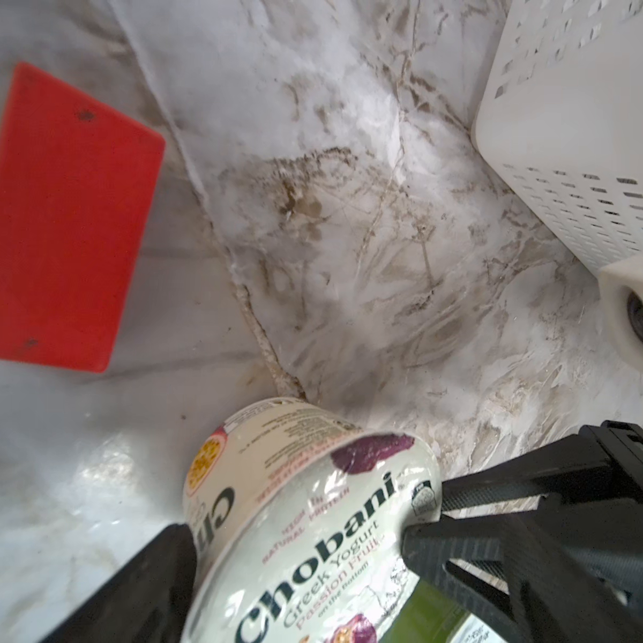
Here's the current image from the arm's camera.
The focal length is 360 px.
The distance from the fingertips to the small red block at pixel (59, 223) is 9.8 centimetres.
